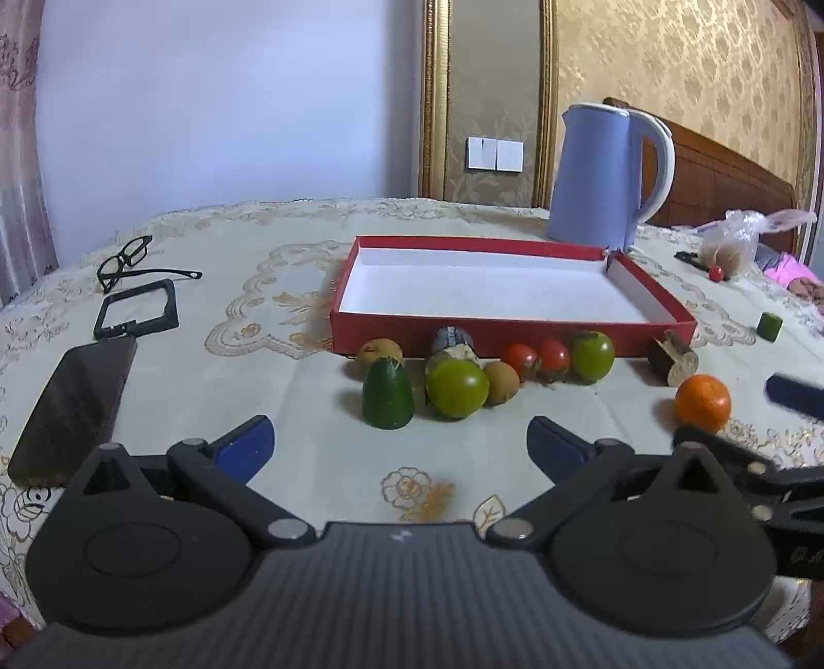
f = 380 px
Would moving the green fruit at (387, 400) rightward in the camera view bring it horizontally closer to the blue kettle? yes
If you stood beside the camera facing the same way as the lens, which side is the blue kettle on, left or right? right
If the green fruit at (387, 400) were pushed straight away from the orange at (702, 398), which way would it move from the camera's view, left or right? left
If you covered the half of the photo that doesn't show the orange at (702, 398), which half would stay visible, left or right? right
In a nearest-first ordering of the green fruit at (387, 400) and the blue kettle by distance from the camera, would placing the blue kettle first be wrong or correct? wrong
